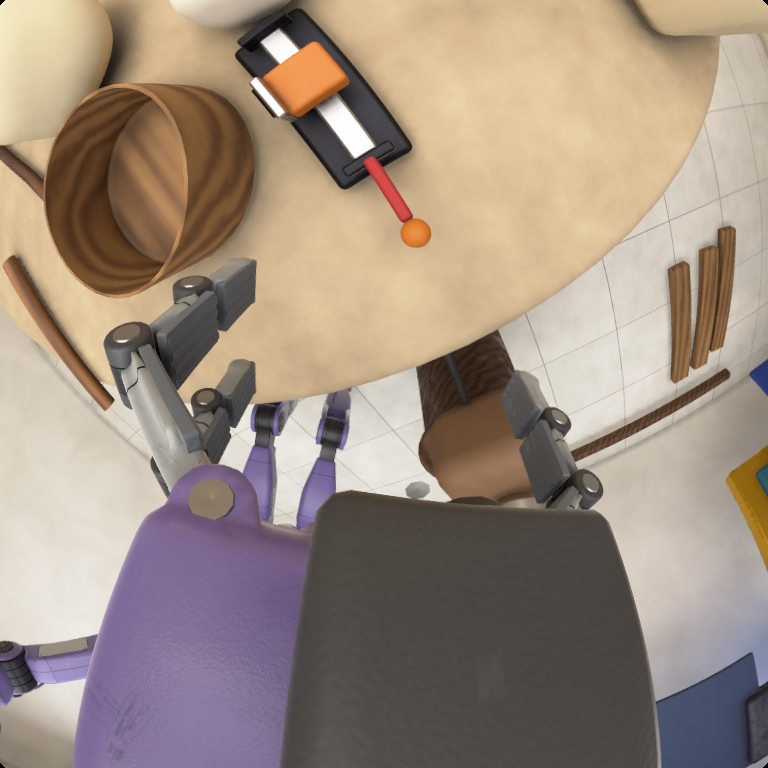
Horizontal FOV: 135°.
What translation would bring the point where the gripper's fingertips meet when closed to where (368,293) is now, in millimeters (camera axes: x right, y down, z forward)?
(-20, -98, 234)

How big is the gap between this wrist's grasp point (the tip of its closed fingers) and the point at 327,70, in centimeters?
25.2

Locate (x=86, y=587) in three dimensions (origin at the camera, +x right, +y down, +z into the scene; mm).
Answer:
(-1828, 1251, 1103)

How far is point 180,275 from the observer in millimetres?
369

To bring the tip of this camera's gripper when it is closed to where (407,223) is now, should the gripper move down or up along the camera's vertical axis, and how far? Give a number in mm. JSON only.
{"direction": "up", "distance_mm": 130}

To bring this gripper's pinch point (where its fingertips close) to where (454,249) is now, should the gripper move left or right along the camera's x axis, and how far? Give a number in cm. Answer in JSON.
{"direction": "right", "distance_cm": 8.0}

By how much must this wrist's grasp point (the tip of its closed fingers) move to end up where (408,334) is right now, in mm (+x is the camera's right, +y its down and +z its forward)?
(31, -52, 268)

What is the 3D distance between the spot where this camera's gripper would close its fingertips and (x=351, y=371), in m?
0.31

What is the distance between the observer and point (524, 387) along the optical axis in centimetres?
14.3

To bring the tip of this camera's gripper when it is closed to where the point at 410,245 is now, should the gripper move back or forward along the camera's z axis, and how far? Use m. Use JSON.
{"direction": "forward", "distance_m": 0.120}

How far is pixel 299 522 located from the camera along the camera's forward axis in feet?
2.87

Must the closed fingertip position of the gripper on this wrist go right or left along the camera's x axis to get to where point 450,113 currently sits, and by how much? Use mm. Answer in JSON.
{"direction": "right", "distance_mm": 68}

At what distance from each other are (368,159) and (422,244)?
98mm

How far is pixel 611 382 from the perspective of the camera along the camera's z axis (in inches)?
54.52

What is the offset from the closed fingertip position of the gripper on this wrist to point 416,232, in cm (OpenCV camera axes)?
(2.7, -12.0, 10.8)

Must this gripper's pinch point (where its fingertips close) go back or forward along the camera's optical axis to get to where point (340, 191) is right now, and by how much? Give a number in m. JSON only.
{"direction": "forward", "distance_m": 0.156}

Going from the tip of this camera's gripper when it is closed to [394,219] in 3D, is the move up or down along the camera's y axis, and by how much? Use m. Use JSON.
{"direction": "up", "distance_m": 0.170}

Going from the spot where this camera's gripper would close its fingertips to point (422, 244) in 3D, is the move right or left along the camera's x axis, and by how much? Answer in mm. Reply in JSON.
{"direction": "right", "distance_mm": 34}

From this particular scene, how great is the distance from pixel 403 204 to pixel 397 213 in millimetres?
10
